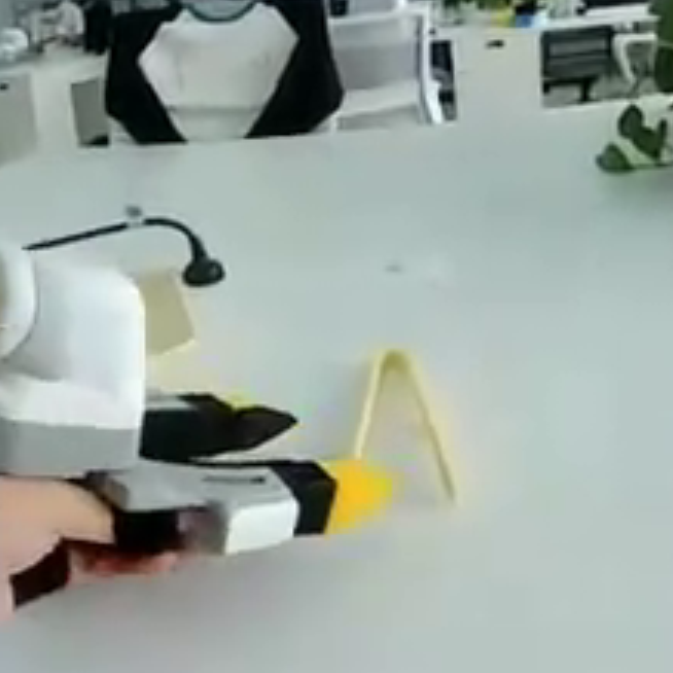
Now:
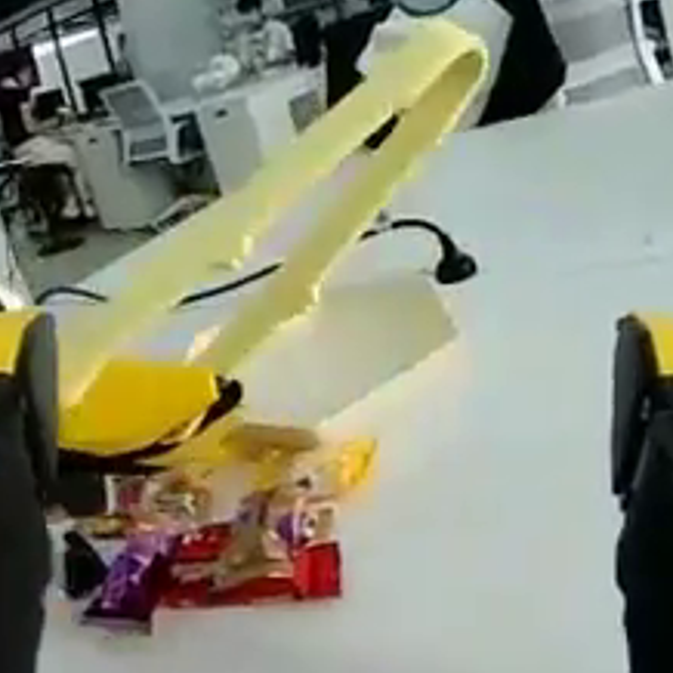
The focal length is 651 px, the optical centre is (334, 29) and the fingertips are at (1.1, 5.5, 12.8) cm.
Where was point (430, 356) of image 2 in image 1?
[164, 354]
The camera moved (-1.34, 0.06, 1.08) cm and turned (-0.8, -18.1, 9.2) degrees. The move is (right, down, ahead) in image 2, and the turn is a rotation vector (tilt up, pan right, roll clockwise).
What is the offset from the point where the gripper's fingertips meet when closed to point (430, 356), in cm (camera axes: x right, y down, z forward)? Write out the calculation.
In image 1: (164, 354)
Lens distortion: too large to triangulate
Depth ≈ 35.0 cm
Right of the camera ≈ 5.7 cm
Down from the camera ≈ 19.5 cm
Offset = (right, down, depth) − fingertips = (5.7, 19.5, 35.0) − (1.1, 5.5, 12.8) = (4.6, 14.0, 22.2) cm
If I closed now, would that point be between the fingertips? no
